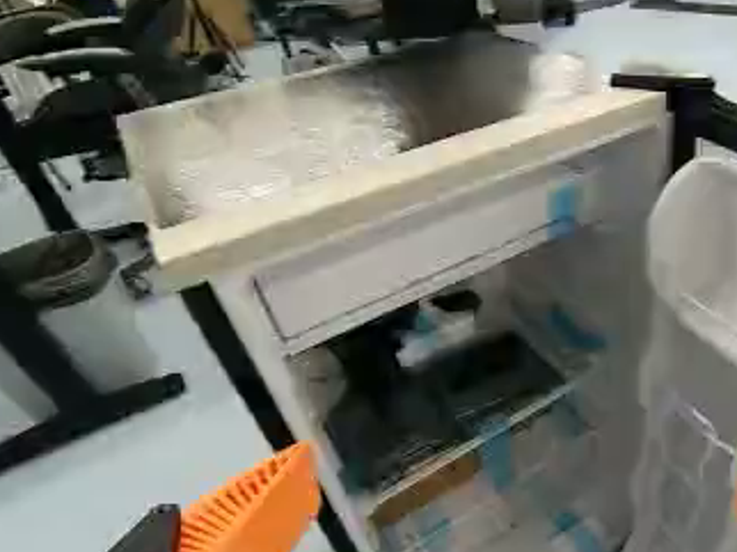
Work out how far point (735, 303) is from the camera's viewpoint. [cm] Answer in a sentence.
Point (735, 303) is at a depth of 44.4 cm.
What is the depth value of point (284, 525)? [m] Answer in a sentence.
The range from the camera to point (284, 525) is 0.166 m.
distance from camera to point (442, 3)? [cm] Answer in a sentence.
Along the camera's viewing axis, point (442, 3) is 417.3 cm out.
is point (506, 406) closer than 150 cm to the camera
Yes
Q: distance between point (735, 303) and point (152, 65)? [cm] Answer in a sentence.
The straight-line distance between point (735, 303) and point (152, 65) is 155.4 cm.
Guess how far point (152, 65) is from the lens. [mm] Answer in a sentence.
Measured from the camera, point (152, 65) is 1632 mm away.
